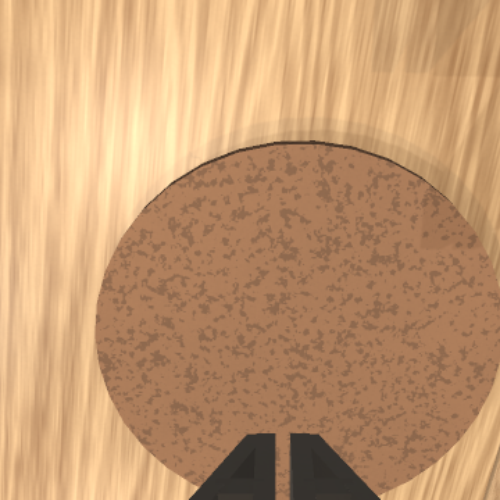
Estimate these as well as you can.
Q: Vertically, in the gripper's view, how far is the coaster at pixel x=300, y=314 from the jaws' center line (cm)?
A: 0.4 cm up
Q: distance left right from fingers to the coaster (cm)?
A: 0.5 cm to the right
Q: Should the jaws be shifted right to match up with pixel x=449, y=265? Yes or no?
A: yes
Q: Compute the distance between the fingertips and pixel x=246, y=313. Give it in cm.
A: ~4.8 cm
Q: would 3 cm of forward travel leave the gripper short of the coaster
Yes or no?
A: yes
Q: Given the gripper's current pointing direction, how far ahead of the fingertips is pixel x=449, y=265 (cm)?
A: ~4.7 cm
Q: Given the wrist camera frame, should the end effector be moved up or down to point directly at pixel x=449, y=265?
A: up
